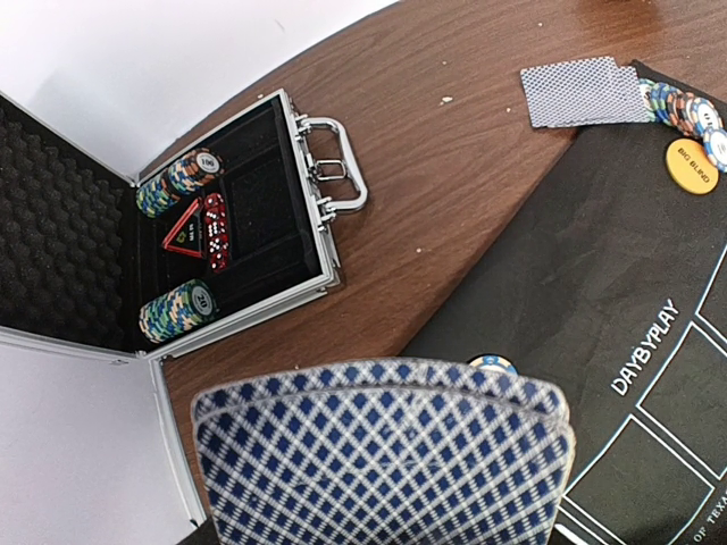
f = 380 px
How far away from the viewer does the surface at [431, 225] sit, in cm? ~28.2 cm
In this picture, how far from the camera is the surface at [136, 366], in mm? ~349 mm
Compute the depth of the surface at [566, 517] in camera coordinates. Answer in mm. ~199 mm
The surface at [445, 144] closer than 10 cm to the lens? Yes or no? no
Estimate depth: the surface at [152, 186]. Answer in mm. ~341 mm
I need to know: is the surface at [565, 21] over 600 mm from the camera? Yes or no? no
